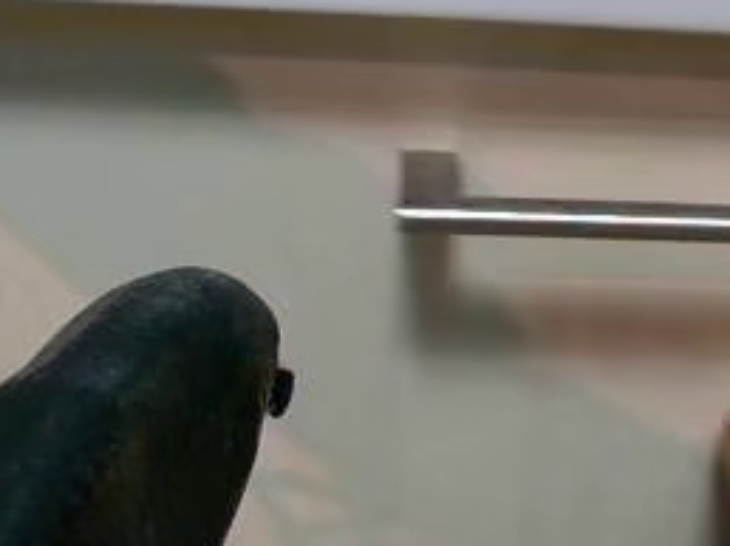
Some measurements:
the spot at 256,128 depth from viewpoint - 31.1 cm
distance camera to the spot at 205,445 - 9.1 cm
the spot at 117,253 distance from viewpoint - 33.7 cm
the spot at 120,157 z distance from camera - 31.8 cm
the spot at 360,52–the spot at 117,253 distance - 9.4 cm
camera range to the spot at 247,173 - 31.9 cm
